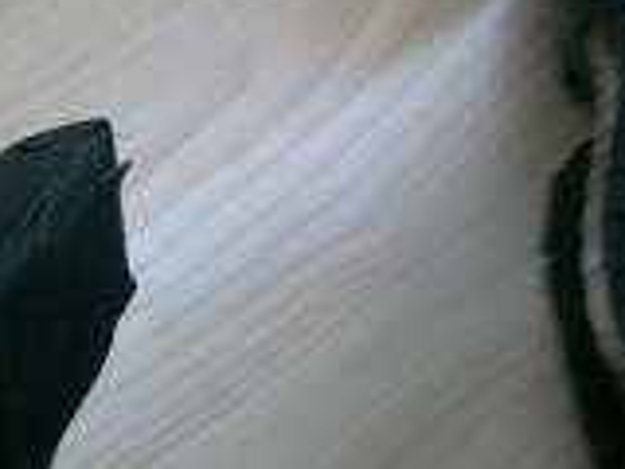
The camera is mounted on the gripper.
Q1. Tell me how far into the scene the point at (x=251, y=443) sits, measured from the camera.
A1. Its depth is about 8.0 inches.

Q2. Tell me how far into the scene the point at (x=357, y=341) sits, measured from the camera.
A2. Its depth is about 8.2 inches.

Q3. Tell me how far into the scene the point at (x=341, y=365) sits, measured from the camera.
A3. Its depth is about 8.2 inches.

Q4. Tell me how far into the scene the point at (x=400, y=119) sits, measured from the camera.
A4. Its depth is about 9.1 inches.

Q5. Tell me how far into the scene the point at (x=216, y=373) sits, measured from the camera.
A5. Its depth is about 8.2 inches.

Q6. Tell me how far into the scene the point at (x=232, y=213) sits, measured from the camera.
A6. Its depth is about 8.9 inches.

